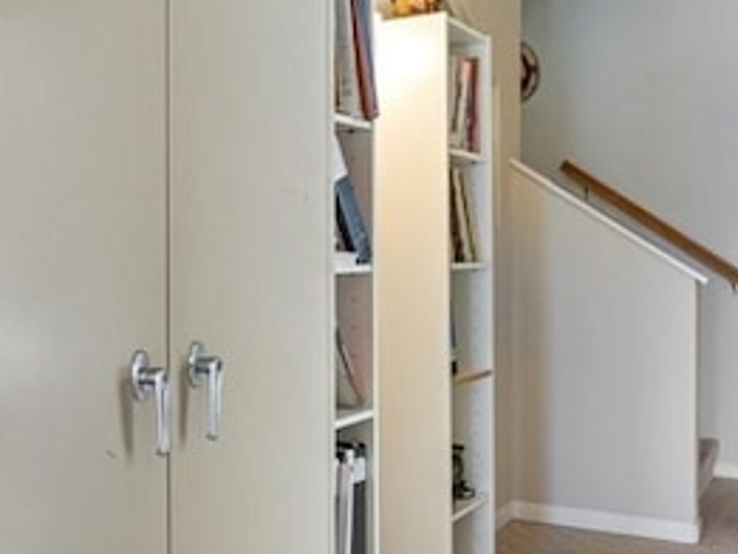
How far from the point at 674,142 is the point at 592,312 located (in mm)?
1335

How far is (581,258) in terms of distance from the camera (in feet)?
11.5

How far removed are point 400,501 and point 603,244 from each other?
1.57m

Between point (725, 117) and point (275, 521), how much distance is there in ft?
12.1

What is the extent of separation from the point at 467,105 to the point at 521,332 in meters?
1.41

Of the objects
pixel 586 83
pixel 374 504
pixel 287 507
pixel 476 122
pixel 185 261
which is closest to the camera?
pixel 185 261

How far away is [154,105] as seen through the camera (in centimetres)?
99

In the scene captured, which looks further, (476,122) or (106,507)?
(476,122)

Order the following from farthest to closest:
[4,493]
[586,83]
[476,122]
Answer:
[586,83] → [476,122] → [4,493]

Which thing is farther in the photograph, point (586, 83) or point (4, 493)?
point (586, 83)

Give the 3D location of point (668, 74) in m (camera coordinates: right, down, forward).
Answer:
(1.47, -0.99, 4.39)

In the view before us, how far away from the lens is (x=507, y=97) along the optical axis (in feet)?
11.6

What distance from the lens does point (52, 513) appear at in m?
0.87

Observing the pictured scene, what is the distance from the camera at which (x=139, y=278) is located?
98 centimetres

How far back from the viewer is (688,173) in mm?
4353

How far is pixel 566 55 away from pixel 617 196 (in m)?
0.83

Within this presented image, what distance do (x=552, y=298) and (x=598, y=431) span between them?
0.54 m

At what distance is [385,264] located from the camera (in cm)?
232

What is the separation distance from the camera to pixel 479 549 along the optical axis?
252cm

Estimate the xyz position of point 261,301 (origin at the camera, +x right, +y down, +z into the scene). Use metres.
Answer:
(-0.14, 0.03, 1.19)

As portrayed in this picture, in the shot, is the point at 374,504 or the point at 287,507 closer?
the point at 287,507

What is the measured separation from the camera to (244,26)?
1153mm

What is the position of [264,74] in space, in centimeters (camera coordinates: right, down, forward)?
(-14, -26, 119)
